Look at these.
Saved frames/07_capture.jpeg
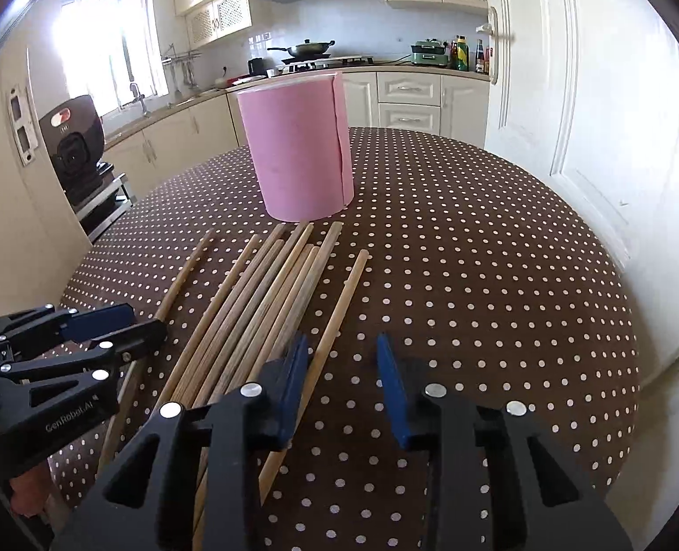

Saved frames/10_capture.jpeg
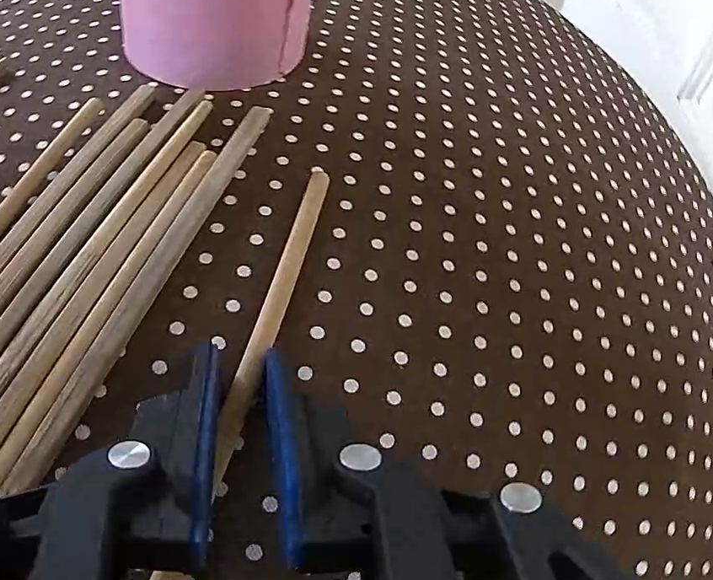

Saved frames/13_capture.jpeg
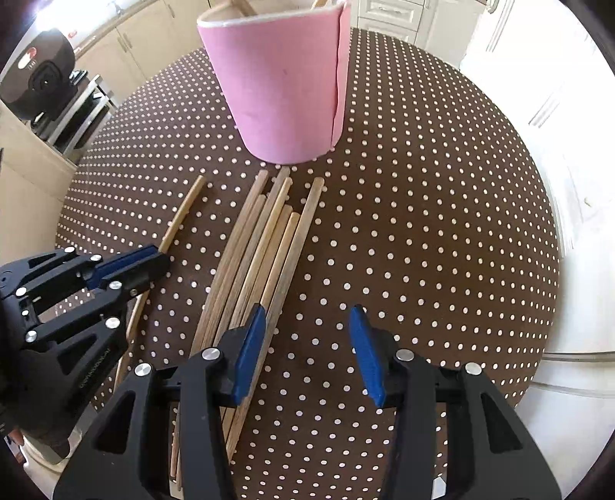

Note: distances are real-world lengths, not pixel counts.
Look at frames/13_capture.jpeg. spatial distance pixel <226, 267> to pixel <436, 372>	13.8 centimetres.
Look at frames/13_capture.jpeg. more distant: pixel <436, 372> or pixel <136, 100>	Pixel <136, 100>.
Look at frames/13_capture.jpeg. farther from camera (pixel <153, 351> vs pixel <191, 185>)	Pixel <191, 185>.
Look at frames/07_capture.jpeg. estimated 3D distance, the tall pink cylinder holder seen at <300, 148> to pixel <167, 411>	18.6 centimetres.
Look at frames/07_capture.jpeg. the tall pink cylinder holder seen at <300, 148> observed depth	18.9 centimetres.
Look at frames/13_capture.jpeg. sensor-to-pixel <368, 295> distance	15.2 centimetres.
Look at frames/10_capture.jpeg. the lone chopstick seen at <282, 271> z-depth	15.9 centimetres.
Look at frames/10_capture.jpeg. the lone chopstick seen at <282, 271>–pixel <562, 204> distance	12.7 centimetres.
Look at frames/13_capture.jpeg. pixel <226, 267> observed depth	15.6 centimetres.
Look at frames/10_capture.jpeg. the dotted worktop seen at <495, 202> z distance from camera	20.2 centimetres.
